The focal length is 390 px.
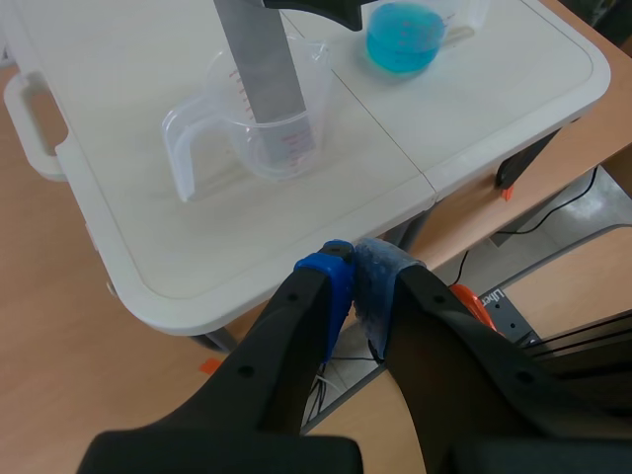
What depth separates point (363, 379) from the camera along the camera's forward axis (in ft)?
1.567

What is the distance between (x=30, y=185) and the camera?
1.878 ft

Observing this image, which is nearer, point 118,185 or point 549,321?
point 118,185

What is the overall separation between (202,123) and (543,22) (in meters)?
0.406

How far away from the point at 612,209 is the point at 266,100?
146.4cm

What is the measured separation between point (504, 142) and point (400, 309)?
325mm

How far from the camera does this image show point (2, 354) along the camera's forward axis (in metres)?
0.481

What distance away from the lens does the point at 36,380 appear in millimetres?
471

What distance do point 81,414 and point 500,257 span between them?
1187 millimetres

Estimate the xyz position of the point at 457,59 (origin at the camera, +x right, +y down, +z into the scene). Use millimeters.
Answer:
(146, -196, 408)

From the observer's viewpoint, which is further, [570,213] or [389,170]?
[570,213]

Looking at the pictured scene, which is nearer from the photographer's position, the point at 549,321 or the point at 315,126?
the point at 315,126

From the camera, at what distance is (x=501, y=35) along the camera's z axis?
424mm

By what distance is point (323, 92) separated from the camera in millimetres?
296

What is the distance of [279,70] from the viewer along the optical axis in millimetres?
305

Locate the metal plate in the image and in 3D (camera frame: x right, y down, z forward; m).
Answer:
(262,59), at (-0.044, -0.143, 0.297)

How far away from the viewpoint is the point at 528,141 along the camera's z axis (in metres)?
0.380

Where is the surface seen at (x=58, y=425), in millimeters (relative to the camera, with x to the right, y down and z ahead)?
(-309, 214, 454)
